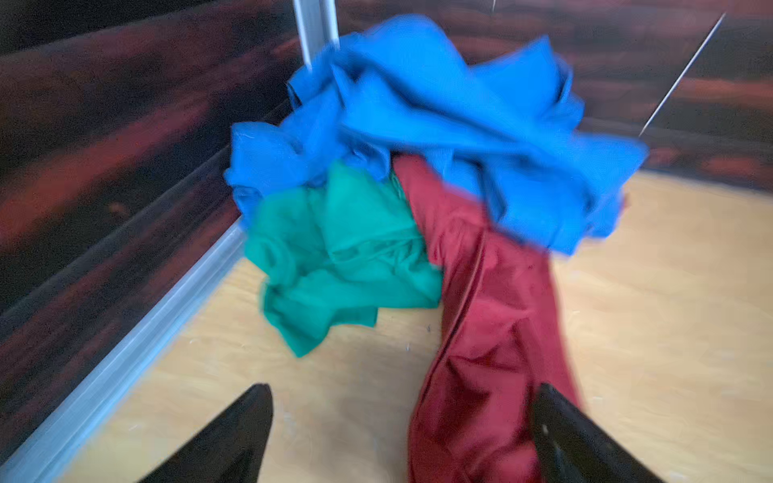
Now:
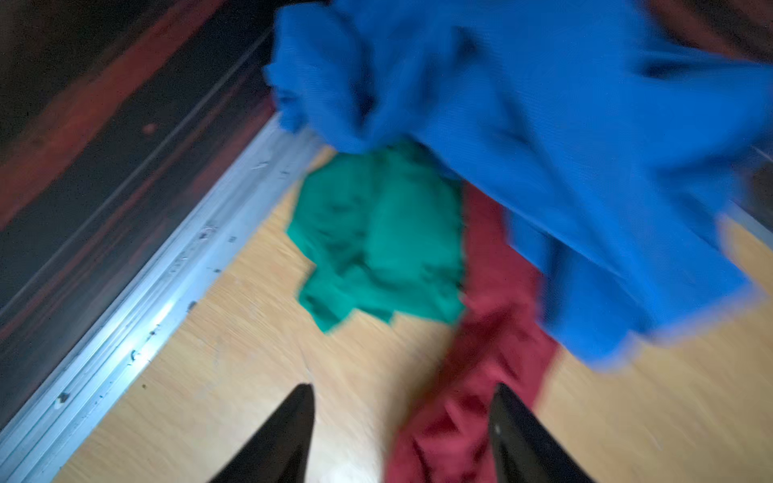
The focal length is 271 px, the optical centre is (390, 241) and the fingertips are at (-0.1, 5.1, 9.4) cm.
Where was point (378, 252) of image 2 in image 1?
[335, 237]
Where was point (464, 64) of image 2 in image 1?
[359, 79]
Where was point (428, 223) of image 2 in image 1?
[374, 206]
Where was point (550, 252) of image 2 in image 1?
[474, 173]
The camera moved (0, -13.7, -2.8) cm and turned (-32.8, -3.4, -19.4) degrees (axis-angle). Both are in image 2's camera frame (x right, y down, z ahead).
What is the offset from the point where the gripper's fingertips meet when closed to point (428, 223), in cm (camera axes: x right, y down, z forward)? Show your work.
Same point in image 1: (374, 206)
Lens distortion: small
Corrected for the turn = (374, 206) rotated by (32.8, 3.4, 19.4) degrees = (436, 14)
Parallax in y = 14 - 223 = -209 px
Pixels from centre = 14 - 241 = -227 px
Depth = (focal length * move down - pixels from centre * move ahead) / parallax = (271 * (-13.7) - (-227) * (-2.8)) / (-209) = (-3712.7 - 635.6) / (-209) = -4348.3 / (-209) = 20.8 cm
Right of the camera = (x - centre x) * depth / focal length = (428 - 390) * 20.8 / 271 = 2.9 cm
Down from the camera = (y - centre y) * depth / focal length = (223 - 241) * 20.8 / 271 = -1.4 cm
From the fingertips = (right, down, depth) - fingertips = (2.9, -1.4, 20.8) - (-0.1, 5.1, 9.4) = (3.0, -6.5, 11.4) cm
Would closing now pinch that exact spot? no
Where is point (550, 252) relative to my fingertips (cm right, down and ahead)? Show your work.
Same point in image 1: (474, 173)
Lens distortion: small
Corrected for the turn = (474, 173) rotated by (32.8, 3.4, 19.4) degrees = (585, 8)
Parallax in y = 8 - 252 = -244 px
Pixels from centre = 8 - 241 = -233 px
Depth = (focal length * move down - pixels from centre * move ahead) / parallax = (271 * (-13.7) - (-233) * (-2.8)) / (-244) = (-3712.7 - 652.4) / (-244) = -4365.1 / (-244) = 17.9 cm
Right of the camera = (x - centre x) * depth / focal length = (550 - 390) * 17.9 / 271 = 10.6 cm
Down from the camera = (y - centre y) * depth / focal length = (252 - 241) * 17.9 / 271 = 0.7 cm
From the fingertips = (right, down, depth) - fingertips = (10.6, 0.7, 17.9) - (-0.1, 5.1, 9.4) = (10.7, -4.4, 8.5) cm
Would closing now pinch that exact spot? no
